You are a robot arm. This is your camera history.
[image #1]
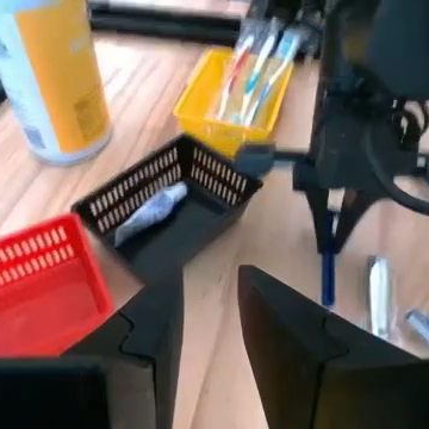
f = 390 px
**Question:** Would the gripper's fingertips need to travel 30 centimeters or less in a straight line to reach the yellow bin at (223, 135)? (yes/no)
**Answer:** no

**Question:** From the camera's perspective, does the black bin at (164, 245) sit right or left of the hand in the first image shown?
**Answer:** left

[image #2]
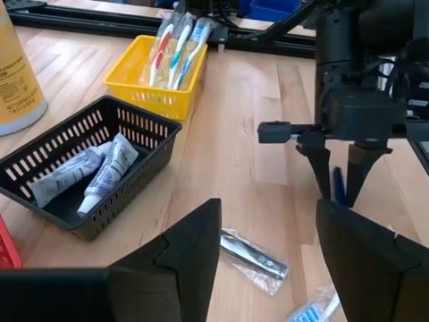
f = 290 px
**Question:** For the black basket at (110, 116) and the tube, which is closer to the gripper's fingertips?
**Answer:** tube

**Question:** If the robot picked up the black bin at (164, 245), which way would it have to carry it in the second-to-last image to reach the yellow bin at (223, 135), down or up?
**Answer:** up

